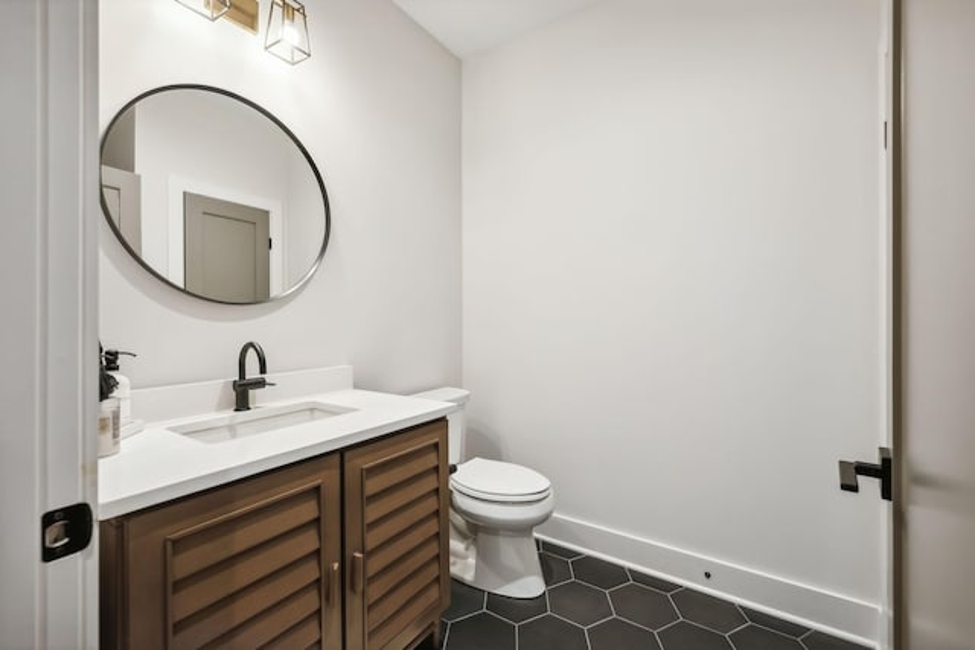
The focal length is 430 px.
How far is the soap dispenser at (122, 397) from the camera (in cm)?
109.0
